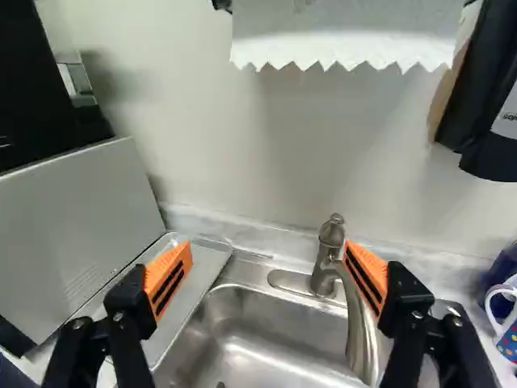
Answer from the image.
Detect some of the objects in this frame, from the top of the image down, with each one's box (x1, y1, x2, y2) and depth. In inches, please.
white paper towel: [230, 0, 464, 73]; 7.2 in
metal faucet: [309, 213, 380, 386]; 8.1 in
stainless steel sink: [153, 253, 364, 388]; 21.0 in

